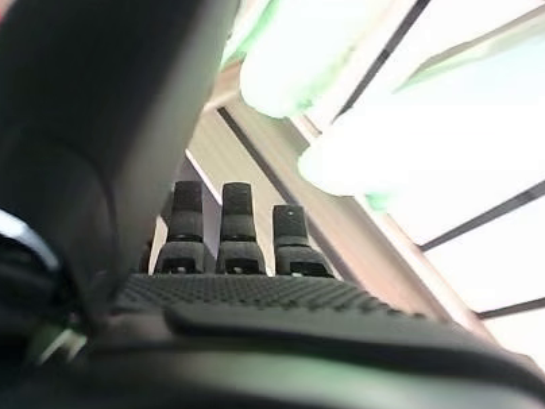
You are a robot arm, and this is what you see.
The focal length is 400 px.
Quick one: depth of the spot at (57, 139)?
4.6 centimeters
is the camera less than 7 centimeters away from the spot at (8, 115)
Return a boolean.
true
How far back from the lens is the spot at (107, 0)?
5.3 centimeters
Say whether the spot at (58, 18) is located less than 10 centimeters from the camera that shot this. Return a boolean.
true
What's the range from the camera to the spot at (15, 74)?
4.7 centimeters
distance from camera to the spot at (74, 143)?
4.7 centimeters
